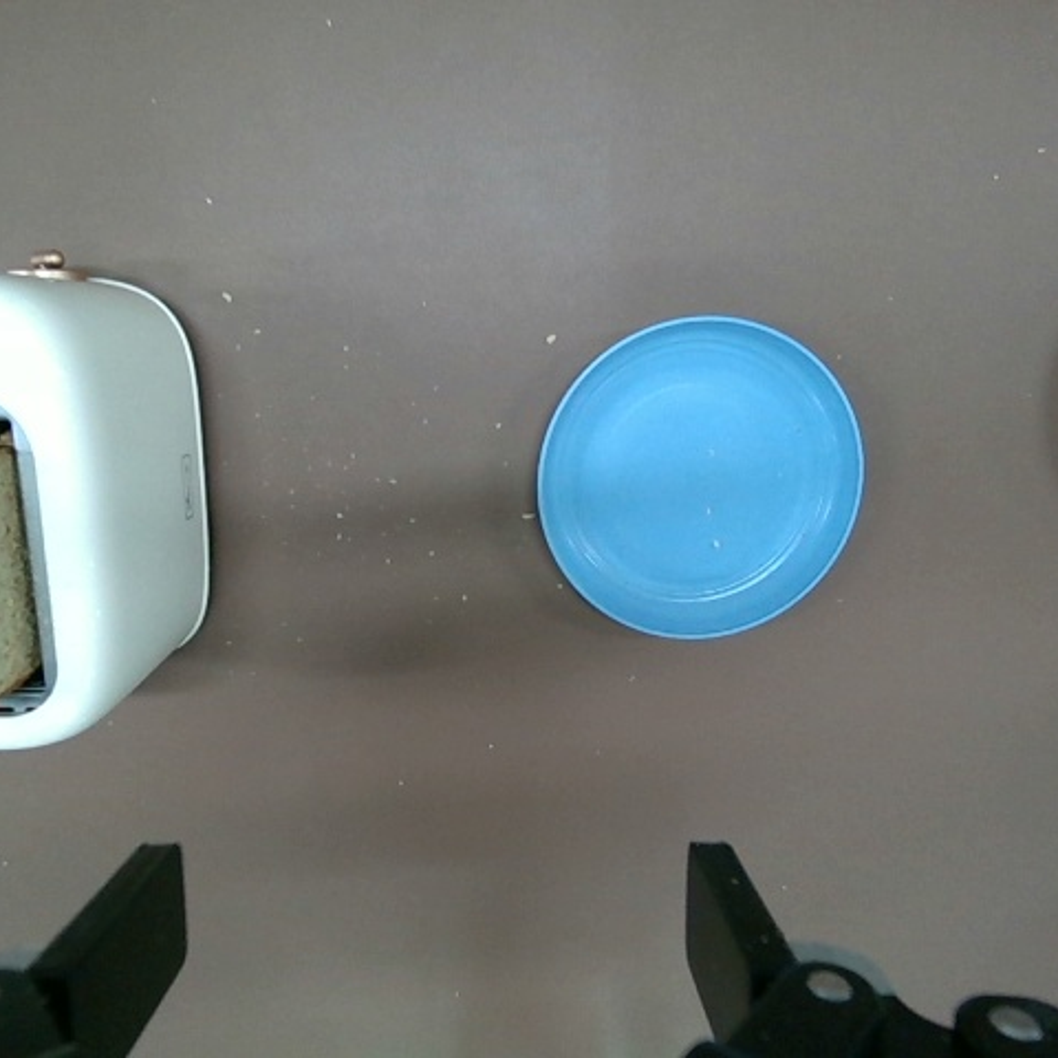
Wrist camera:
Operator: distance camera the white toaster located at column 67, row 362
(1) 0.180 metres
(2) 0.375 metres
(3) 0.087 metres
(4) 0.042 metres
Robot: 2
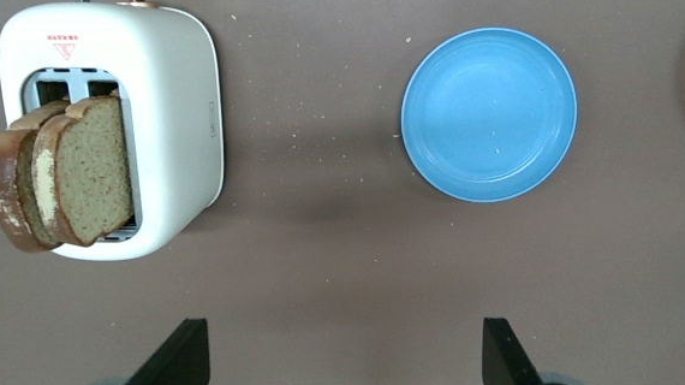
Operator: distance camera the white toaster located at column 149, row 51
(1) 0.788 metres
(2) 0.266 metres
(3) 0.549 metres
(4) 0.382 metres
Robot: 4
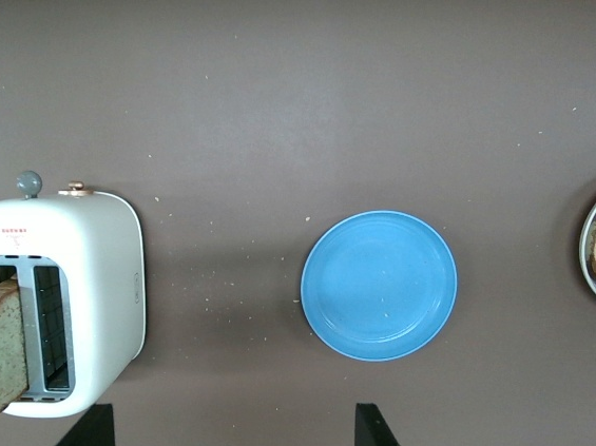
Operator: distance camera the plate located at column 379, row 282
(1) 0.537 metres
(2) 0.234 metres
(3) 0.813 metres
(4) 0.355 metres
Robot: 1
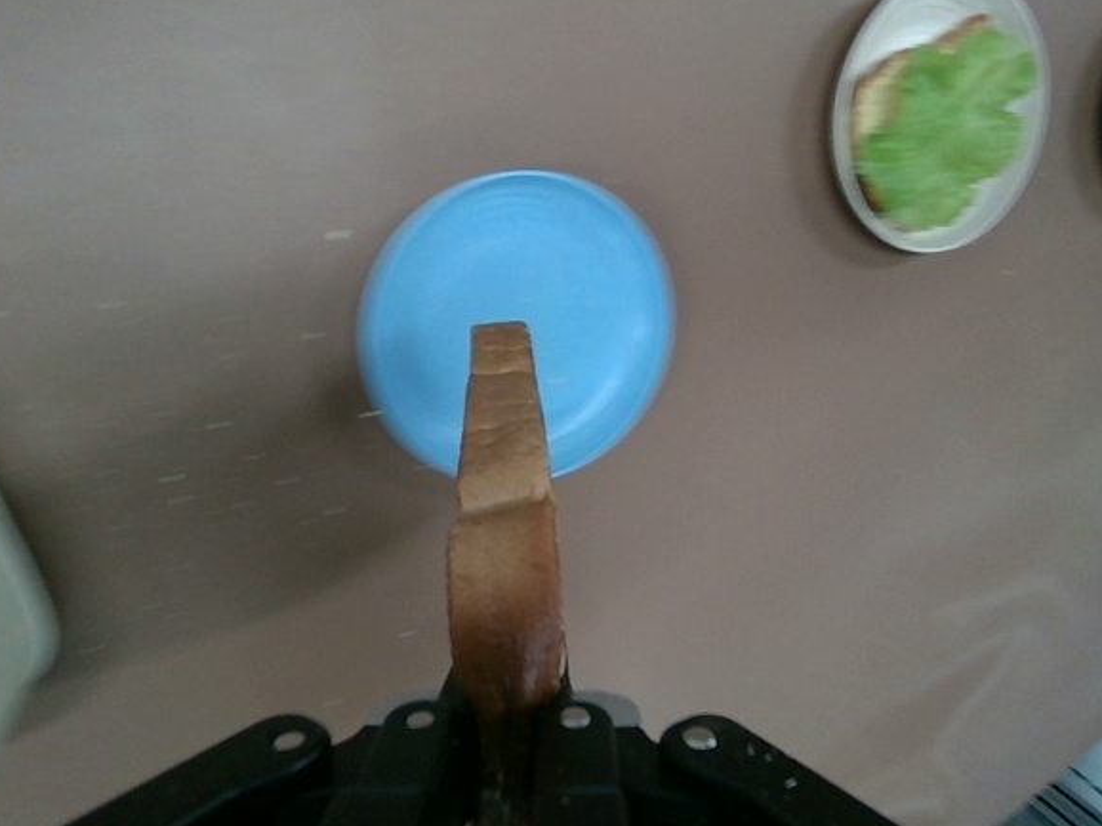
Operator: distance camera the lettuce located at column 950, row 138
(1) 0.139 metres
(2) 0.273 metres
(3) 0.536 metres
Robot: 3
